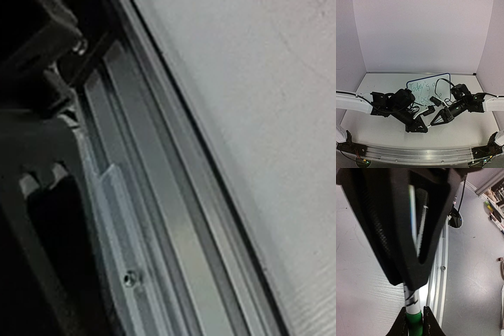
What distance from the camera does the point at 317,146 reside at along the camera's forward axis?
29.5 centimetres

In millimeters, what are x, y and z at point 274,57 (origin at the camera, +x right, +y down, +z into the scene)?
(60, -62, 330)

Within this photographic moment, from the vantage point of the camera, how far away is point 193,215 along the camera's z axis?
341 millimetres

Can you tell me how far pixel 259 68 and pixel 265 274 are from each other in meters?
0.12

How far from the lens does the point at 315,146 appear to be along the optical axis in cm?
29.5

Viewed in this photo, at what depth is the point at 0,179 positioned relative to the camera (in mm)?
106

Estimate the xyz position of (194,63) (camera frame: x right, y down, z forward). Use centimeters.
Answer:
(1.8, -6.8, 38.4)

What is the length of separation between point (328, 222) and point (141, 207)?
135 millimetres

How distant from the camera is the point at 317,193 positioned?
0.944 ft

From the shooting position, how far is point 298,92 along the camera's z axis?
31.1cm

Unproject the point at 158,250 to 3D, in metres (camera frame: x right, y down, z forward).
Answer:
(-0.006, 0.049, 0.353)

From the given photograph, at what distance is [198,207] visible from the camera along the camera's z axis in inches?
13.51

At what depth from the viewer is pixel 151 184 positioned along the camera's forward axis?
1.216ft

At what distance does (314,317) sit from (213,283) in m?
0.06

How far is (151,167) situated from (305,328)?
148mm

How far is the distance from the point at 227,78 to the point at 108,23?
133mm

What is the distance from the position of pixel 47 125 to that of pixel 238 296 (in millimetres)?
189

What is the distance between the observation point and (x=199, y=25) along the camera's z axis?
1.271 ft
